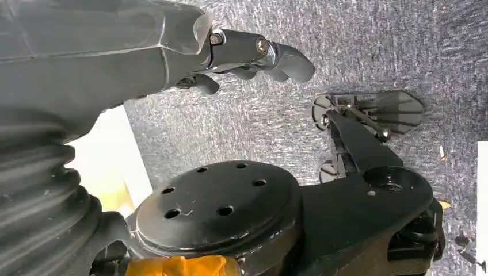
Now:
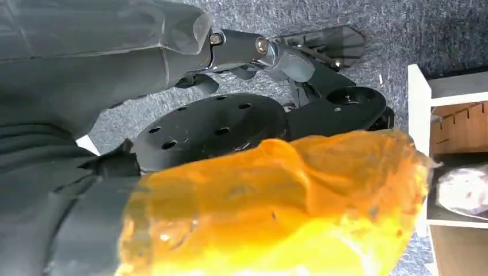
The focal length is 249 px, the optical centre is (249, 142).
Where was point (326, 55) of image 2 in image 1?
[377, 119]
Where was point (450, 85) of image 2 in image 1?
out of view
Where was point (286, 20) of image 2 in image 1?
[339, 79]
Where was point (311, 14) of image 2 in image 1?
[365, 76]
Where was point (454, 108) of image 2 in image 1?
out of view
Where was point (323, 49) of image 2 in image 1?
[374, 112]
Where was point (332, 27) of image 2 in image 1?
[388, 91]
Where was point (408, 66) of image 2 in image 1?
[478, 142]
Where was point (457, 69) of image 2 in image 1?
out of view
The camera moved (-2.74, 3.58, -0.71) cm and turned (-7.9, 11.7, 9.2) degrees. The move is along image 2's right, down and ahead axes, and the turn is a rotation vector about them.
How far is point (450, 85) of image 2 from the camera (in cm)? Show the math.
Match in image 1: out of view, so can't triangulate
Depth ≈ 45.0 cm
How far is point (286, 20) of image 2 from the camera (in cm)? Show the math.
Match in image 1: (339, 79)
Lens distortion: small
With the camera's turn undone = (339, 79) rotated by (7.9, -11.7, -9.2) degrees = (274, 35)
Disparity in y = 35 - 20 = 15 px
Pixels from centre = 35 - 142 = -107 px
Depth = (focal length × move down - pixels from centre × move ahead) / disparity = (249 × 3.58 - (-107) × (-0.71)) / 15 = (891.42 - 75.97) / 15 = 815.45 / 15 = 54.4 cm
